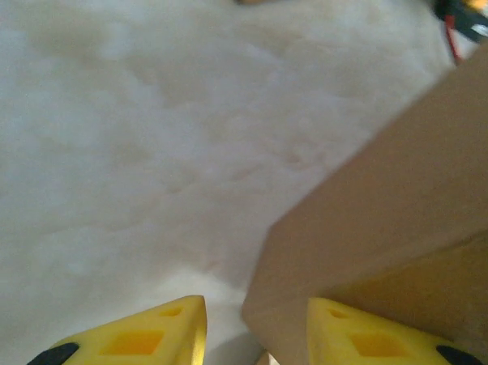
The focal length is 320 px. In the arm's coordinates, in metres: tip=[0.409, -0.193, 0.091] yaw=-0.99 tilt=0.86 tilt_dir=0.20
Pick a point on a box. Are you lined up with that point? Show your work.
Box: pixel (406, 238)
Going straight down, the gripper lands at: (196, 309)
Gap right in the image ≈ 0.017 m
Gap up in the image ≈ 0.016 m
Image right, in the arm's axes = (cos(yaw), sin(yaw)) = (cos(-0.99), sin(-0.99)) = (0.549, -0.836)
Image up, in the arm's axes = (-sin(yaw), cos(yaw)) = (0.836, 0.549)
Move = gap right × image right + gap up × image up = 0.017 × (0.549, -0.836) + 0.016 × (0.836, 0.549) = (0.023, -0.005) m
New position = tip + move = (0.409, -0.193) + (0.023, -0.005) = (0.432, -0.198) m
Length of the move = √(0.023² + (-0.005)²) = 0.024 m
Lined up (within 0.02 m)? 0.024 ≥ 0.02, so no
